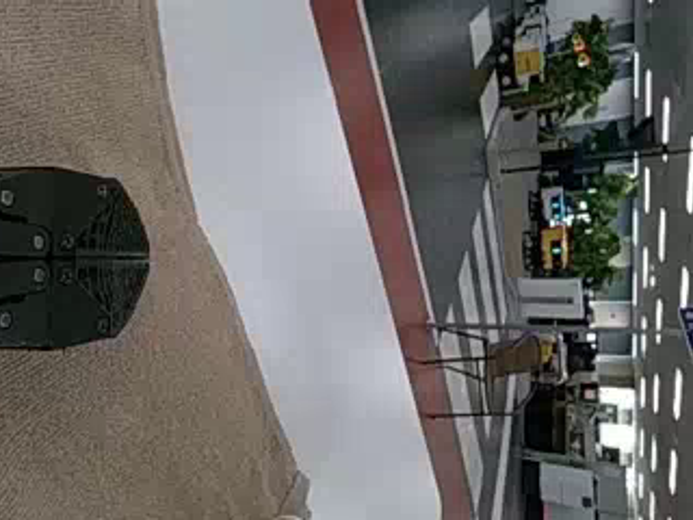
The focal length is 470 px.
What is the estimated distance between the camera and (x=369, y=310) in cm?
52.6

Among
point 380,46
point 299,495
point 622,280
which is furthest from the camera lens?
point 622,280

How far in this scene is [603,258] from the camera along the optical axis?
9808 millimetres

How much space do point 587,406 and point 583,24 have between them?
6.97m

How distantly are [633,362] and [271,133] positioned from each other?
415.28 inches

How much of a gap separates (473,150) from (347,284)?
18.319ft

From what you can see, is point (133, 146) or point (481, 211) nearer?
point (133, 146)

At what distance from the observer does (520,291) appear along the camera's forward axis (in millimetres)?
7452

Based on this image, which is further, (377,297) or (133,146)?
(377,297)

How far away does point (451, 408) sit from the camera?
416.8cm

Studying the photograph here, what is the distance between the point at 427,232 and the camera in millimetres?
3760

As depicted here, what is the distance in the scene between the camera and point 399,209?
10.425 ft

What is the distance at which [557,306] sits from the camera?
7.20 metres

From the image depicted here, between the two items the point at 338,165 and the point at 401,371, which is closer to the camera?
the point at 338,165

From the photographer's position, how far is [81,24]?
0.735 feet

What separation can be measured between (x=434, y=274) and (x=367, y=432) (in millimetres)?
3426

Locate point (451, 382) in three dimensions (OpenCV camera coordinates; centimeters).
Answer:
(90.9, 107.4, 420.8)

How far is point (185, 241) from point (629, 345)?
10623mm

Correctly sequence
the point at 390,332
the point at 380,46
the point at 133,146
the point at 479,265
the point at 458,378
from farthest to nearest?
the point at 479,265
the point at 458,378
the point at 380,46
the point at 390,332
the point at 133,146

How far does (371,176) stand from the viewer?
108.24 inches

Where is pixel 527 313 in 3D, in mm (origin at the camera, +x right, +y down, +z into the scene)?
(2726, 808, 7382)

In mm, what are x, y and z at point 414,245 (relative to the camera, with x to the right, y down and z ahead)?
(480, -101, 3426)

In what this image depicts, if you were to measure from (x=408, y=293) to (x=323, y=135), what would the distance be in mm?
2877
